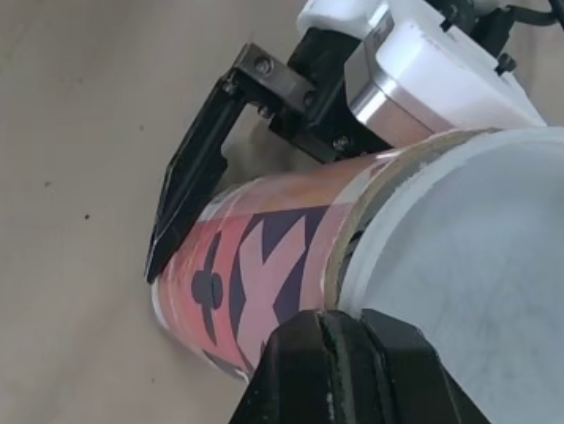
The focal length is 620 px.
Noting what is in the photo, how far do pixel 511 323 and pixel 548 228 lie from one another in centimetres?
2.0

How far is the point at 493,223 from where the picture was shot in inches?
4.70

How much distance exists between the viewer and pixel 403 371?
7.0 centimetres

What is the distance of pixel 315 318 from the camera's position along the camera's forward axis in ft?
0.284

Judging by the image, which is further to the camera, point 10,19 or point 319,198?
point 10,19

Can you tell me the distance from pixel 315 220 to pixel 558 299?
53 millimetres

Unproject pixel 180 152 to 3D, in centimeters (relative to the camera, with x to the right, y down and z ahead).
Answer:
(-3.2, -1.8, 20.1)

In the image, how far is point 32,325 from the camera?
0.217 meters

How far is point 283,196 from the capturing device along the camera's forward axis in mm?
133

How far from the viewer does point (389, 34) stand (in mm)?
167

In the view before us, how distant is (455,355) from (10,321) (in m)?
0.160

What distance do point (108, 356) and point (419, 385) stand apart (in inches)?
7.10

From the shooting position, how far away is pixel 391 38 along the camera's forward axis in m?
0.165

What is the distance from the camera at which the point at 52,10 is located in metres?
0.222

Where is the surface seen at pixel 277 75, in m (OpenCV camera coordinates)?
(-0.001, -0.041, 0.194)

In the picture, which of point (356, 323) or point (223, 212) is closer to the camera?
point (356, 323)

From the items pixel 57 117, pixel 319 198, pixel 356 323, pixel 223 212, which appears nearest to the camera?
pixel 356 323

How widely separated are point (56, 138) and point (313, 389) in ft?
0.592

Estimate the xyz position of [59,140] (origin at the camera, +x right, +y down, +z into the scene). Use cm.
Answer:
(-7.8, -2.5, 22.2)

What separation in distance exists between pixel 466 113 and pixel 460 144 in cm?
6.2

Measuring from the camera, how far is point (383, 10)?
17.5 cm

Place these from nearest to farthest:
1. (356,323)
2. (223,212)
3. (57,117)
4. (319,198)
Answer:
(356,323), (319,198), (223,212), (57,117)
